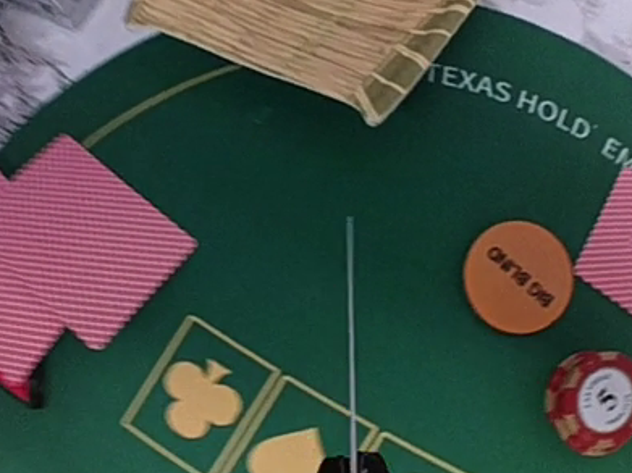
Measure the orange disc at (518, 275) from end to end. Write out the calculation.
Real span ~ 4.8 cm
Endpoints: (518, 221), (518, 333)
Span in the image = 333 - 221 = 112 px
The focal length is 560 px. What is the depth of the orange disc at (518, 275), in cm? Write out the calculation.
Distance = focal length * real span / span in the image = 560 * 4.8 / 112 = 24.0 cm
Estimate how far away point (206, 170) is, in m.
0.243
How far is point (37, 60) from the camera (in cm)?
26.3
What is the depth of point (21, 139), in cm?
24.6
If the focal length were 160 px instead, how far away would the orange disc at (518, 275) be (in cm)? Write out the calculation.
Distance = focal length * real span / span in the image = 160 * 4.8 / 112 = 6.9 cm
